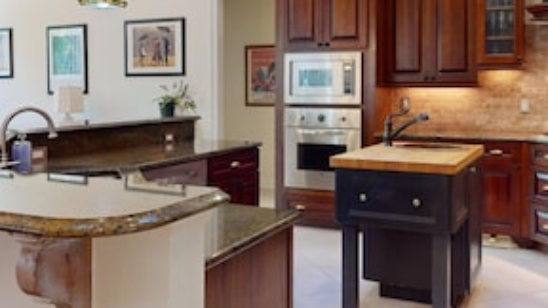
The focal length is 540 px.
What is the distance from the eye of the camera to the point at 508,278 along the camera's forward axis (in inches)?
145

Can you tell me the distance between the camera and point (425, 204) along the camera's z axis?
106 inches

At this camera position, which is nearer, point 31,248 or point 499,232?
point 31,248

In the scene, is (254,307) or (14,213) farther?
(254,307)

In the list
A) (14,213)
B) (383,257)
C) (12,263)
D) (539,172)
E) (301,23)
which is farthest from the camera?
(301,23)

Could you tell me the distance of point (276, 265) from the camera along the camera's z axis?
5.74 feet

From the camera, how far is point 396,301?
132 inches

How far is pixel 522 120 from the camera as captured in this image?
459 cm

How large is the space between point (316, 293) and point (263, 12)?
4.50 metres

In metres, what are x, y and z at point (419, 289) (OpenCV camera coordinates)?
(0.88, 0.80, 3.27)

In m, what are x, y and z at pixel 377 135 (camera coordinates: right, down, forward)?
(0.92, -0.17, 4.66)

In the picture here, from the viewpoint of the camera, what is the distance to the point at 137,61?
257 inches

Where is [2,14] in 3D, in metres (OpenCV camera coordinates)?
(-3.61, -1.91, 7.41)

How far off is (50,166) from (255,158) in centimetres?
153

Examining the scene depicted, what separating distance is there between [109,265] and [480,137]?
3631 millimetres

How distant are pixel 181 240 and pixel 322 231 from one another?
392cm

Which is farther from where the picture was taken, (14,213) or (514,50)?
(514,50)

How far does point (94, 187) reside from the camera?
4.24 feet

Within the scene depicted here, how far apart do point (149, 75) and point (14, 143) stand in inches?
149

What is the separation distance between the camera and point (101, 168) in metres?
3.24

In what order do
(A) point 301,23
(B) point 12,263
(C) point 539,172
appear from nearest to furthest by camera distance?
(B) point 12,263 < (C) point 539,172 < (A) point 301,23

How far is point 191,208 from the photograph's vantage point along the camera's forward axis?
44.6 inches

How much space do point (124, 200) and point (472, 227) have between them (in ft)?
8.80
